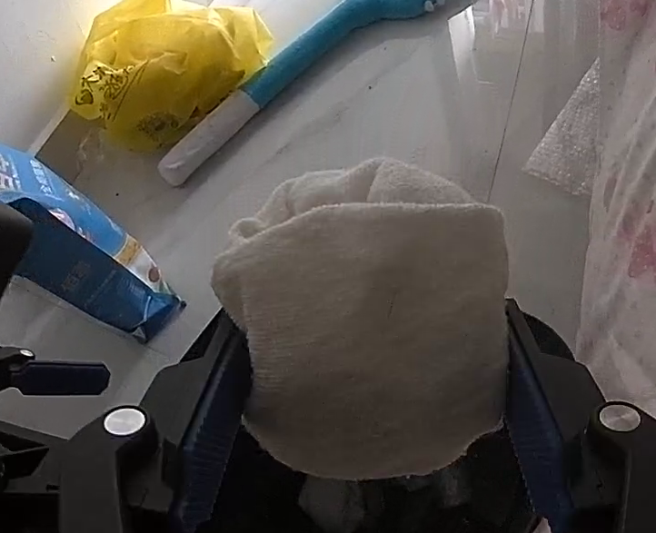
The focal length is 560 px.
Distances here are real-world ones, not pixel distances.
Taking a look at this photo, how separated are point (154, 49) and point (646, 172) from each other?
78.0 cm

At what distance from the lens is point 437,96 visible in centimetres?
79.0

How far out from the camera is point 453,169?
71.5 centimetres

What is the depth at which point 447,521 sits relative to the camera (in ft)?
1.58

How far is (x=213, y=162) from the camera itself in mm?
845

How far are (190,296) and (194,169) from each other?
0.22 m

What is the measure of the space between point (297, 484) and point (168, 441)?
0.48 m

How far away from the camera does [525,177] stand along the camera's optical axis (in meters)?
0.67

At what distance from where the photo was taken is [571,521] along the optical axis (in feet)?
0.22

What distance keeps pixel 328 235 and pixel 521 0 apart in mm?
937

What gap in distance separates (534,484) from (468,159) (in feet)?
2.21

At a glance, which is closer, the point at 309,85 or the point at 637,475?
the point at 637,475

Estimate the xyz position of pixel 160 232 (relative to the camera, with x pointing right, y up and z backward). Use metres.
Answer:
(-0.248, 0.044, -0.801)

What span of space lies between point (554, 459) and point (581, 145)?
69.0cm

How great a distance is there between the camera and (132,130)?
83.1 cm

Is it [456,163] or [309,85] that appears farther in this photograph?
[309,85]

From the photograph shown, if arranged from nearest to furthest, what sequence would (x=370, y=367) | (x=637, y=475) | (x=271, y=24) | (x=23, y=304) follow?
(x=637, y=475)
(x=370, y=367)
(x=23, y=304)
(x=271, y=24)

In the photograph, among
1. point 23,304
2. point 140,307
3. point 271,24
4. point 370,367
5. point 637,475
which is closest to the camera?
point 637,475

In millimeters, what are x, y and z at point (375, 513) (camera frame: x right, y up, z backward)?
(41, -242, -505)

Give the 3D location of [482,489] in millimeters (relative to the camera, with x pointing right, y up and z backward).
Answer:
(140, -217, -487)

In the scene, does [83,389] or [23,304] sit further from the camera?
[23,304]

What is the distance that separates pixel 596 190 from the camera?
1.048 feet

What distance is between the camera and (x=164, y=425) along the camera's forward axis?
0.08 metres
